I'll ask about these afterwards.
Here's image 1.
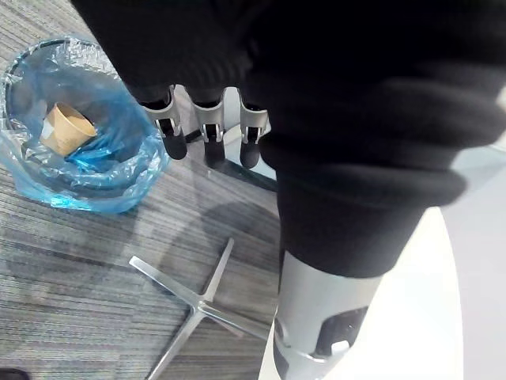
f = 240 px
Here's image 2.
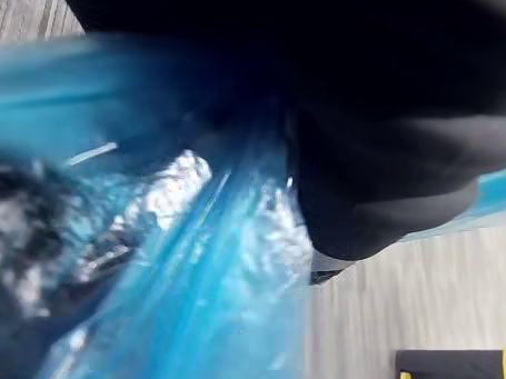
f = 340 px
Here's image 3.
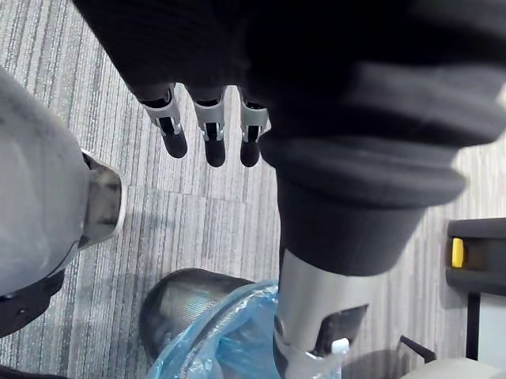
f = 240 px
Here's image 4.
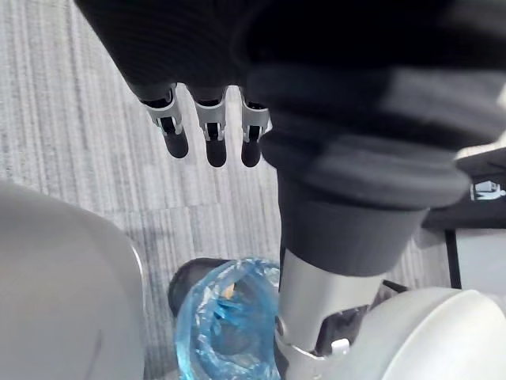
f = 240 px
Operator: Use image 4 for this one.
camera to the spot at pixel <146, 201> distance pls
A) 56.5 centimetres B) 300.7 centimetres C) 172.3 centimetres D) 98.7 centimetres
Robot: A)
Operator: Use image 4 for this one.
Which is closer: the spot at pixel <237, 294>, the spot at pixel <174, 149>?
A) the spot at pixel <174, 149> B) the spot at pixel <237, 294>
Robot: A)
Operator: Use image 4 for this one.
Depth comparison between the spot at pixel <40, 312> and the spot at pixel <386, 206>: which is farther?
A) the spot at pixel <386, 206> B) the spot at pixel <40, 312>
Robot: B)
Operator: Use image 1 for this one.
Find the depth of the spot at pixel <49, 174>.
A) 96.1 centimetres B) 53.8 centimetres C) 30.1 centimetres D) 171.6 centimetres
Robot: C)
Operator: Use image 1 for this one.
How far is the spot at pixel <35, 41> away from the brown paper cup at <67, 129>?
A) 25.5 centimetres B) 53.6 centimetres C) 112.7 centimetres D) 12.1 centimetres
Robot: A)
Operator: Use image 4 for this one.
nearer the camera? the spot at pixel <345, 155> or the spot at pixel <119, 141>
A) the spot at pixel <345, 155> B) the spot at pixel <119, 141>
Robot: A)
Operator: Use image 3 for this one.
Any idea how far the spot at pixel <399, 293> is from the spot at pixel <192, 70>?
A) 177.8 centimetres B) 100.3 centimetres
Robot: B)
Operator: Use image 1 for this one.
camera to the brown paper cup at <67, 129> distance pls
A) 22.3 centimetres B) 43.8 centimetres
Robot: B)
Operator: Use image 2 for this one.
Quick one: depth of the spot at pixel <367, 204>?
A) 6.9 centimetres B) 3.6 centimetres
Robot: A)
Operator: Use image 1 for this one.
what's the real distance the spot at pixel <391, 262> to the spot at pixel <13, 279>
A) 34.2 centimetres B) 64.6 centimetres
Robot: B)
